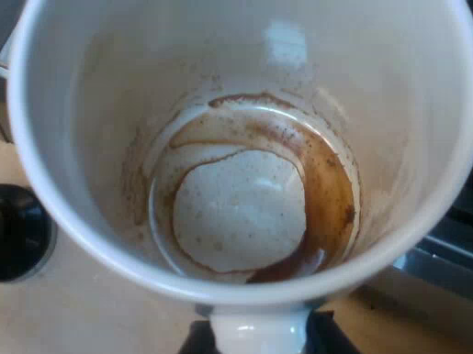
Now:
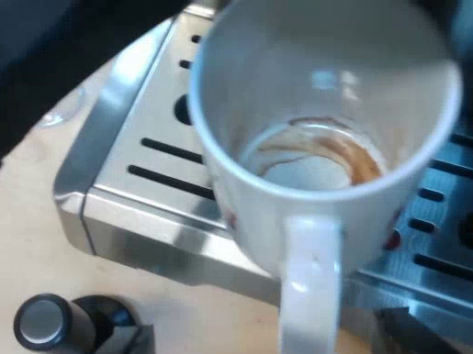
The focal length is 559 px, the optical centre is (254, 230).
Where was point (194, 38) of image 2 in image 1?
out of view
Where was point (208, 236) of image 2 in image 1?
hidden
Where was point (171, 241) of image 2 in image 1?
hidden
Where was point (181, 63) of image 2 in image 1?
out of view
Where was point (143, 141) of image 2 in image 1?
hidden
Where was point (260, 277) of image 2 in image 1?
hidden
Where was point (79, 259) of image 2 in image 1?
out of view
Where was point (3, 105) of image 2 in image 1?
out of view
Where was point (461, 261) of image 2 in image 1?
hidden
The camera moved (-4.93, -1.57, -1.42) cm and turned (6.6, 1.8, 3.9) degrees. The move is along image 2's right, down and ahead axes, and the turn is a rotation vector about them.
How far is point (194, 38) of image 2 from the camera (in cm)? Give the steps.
Match in image 1: out of view, so can't triangulate
Estimated depth: about 29.4 cm
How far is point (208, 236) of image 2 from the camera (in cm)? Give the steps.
Match in image 1: hidden, so can't triangulate
Estimated depth: about 25.6 cm
